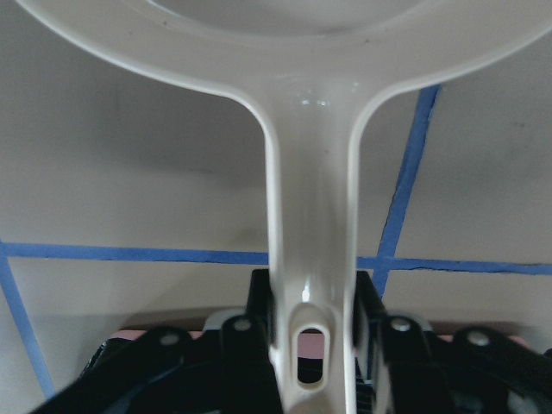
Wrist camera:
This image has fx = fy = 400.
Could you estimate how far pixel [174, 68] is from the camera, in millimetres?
Approx. 142 millimetres.
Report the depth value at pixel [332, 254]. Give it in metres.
Approx. 0.15 metres.
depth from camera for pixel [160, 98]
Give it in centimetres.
Approx. 19 centimetres.
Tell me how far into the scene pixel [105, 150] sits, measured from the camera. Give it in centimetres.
Approx. 20 centimetres.
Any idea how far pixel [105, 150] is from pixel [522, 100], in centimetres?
Approx. 21 centimetres.
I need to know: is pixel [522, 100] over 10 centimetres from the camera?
Yes.
